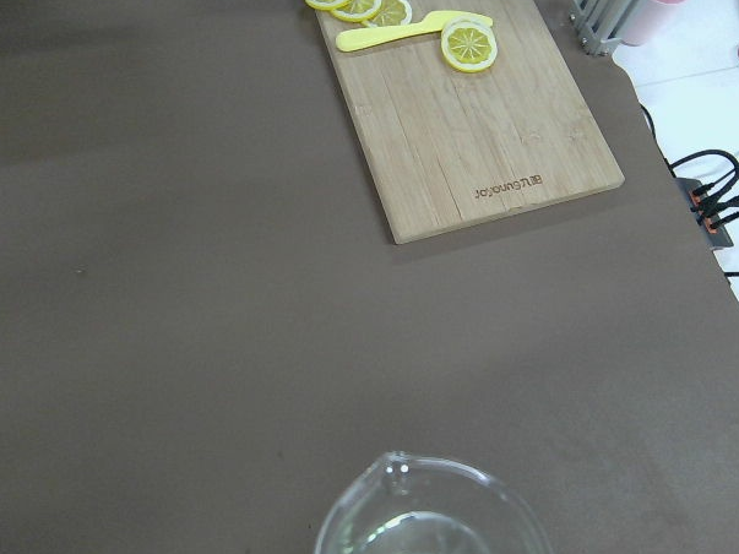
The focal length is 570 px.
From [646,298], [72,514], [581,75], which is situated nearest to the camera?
[72,514]

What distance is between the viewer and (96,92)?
56.8 cm

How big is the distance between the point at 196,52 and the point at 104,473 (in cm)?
41.8

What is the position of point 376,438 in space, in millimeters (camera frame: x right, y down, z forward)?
(6, 134, 470)

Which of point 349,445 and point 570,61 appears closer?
point 349,445

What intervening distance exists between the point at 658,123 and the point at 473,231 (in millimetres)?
373

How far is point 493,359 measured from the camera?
50.1 centimetres

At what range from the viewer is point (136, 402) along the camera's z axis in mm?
466

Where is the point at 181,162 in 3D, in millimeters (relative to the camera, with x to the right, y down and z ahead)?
(-180, -110, 548)

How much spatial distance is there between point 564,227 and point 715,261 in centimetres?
15.1

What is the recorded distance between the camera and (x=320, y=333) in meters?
0.498

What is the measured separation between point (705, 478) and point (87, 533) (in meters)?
0.503

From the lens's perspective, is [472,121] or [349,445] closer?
[349,445]

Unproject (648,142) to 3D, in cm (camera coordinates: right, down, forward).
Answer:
(29.2, -14.0, 59.1)

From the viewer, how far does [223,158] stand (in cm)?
55.3

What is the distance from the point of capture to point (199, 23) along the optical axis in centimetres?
60.7

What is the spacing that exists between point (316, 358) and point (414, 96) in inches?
11.10

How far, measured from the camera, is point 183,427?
462 mm

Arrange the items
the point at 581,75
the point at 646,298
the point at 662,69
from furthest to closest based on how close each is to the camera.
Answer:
the point at 662,69, the point at 581,75, the point at 646,298

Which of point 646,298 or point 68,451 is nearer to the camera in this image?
point 68,451

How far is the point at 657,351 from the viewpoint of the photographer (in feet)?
1.689

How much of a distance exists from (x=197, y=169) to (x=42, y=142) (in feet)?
0.493

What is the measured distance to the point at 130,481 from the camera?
17.52 inches
